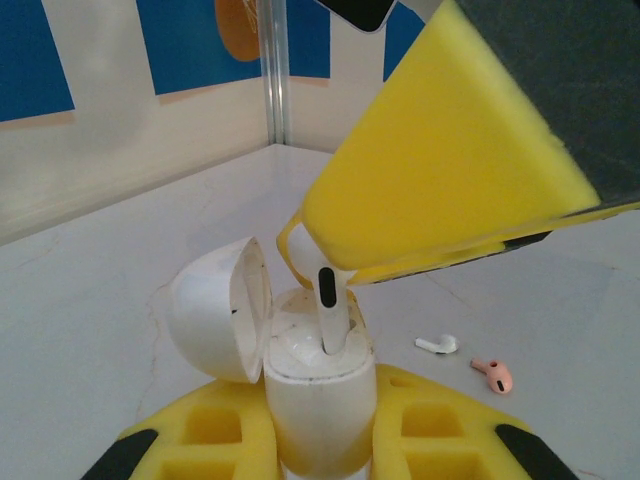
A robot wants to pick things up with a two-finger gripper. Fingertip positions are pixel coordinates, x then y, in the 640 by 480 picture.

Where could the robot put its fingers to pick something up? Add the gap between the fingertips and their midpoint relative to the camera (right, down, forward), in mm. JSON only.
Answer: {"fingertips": [[439, 360], [457, 333]], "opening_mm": 36, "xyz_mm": [98, 82, 299]}

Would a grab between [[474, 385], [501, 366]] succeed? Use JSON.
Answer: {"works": true}

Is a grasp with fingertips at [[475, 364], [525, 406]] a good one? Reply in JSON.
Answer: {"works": false, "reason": "slips"}

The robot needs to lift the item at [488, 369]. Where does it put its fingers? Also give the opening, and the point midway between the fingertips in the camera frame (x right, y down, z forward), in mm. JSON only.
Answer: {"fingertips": [[472, 398], [517, 365]], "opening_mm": 49, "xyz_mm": [120, 97, 267]}

